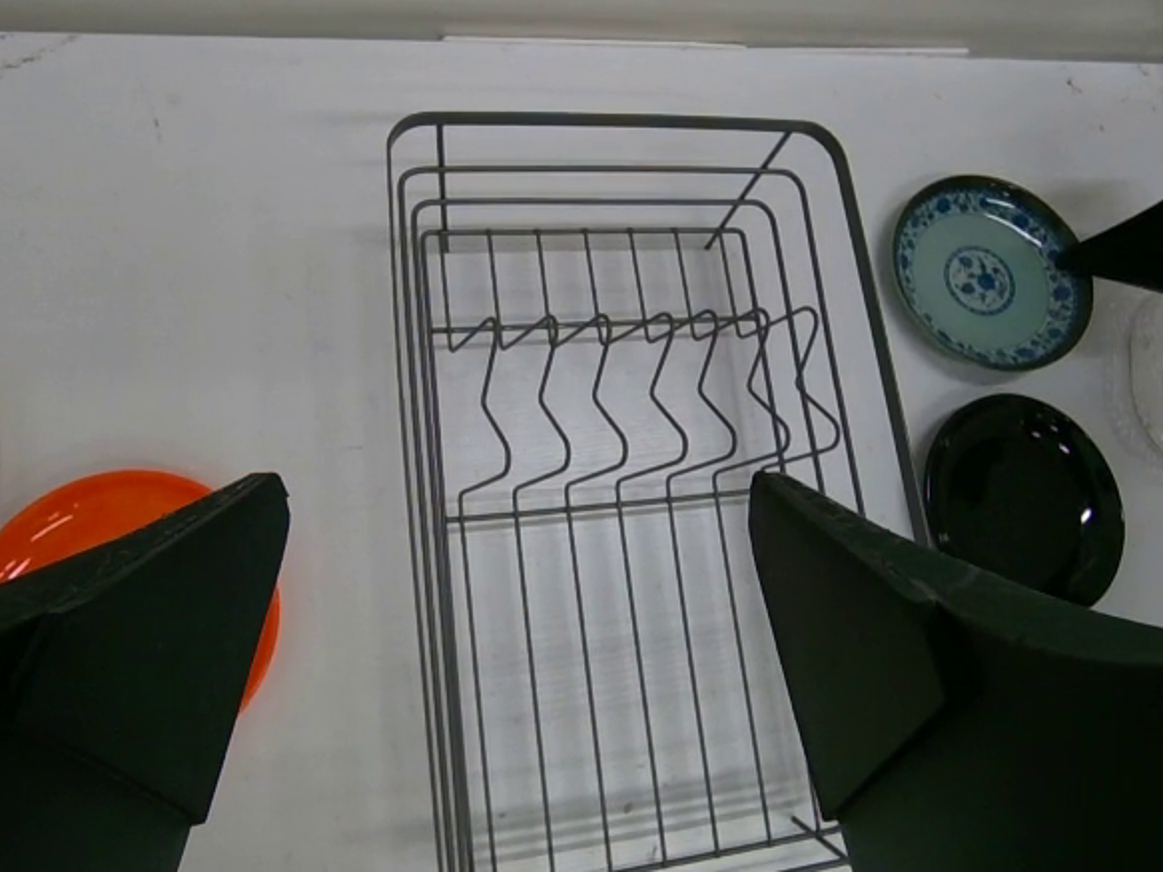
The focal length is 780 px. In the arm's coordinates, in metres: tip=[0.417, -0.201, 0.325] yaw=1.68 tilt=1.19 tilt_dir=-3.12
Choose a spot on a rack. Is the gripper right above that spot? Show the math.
Rack: pixel (637, 314)
Going straight down, the gripper lands at: (419, 589)
Offset right in the picture ~ 0.132 m
Offset up in the picture ~ 0.174 m
Picture right, in the arm's axes = (cos(yaw), sin(yaw)) = (cos(1.68), sin(1.68)) = (-0.109, 0.994)
Picture up, in the arm's axes = (-sin(yaw), cos(yaw)) = (-0.994, -0.109)
Move = offset right * picture right + offset up * picture up = 0.132 * (-0.109, 0.994) + 0.174 * (-0.994, -0.109) = (-0.187, 0.112) m
Goal = tip + move = (0.417, -0.201) + (-0.187, 0.112) = (0.230, -0.089) m
Distance to move = sqrt((-0.187)**2 + 0.112**2) = 0.218 m
Lined up (within 0.02 m)? 0.218 >= 0.02, so no
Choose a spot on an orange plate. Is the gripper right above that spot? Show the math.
Orange plate: pixel (90, 511)
Going straight down, the gripper lands at: (419, 589)
Offset right in the picture ~ -0.172 m
Offset up in the picture ~ 0.038 m
Picture right, in the arm's axes = (cos(yaw), sin(yaw)) = (cos(1.68), sin(1.68)) = (-0.109, 0.994)
Picture up, in the arm's axes = (-sin(yaw), cos(yaw)) = (-0.994, -0.109)
Move = offset right * picture right + offset up * picture up = -0.172 * (-0.109, 0.994) + 0.038 * (-0.994, -0.109) = (-0.019, -0.175) m
Goal = tip + move = (0.417, -0.201) + (-0.019, -0.175) = (0.398, -0.376) m
Distance to move = sqrt((-0.019)**2 + (-0.175)**2) = 0.176 m
Lined up (within 0.02 m)? 0.176 >= 0.02, so no
